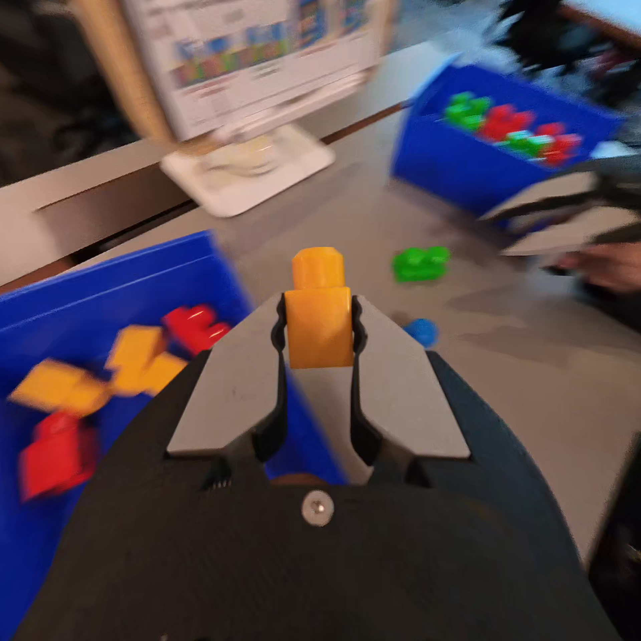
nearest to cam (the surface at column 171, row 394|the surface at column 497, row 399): surface at column 171, row 394
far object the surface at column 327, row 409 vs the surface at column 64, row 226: surface at column 64, row 226
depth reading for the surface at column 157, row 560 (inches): 1.7
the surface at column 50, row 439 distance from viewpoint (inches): 8.4
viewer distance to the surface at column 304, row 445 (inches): 8.2
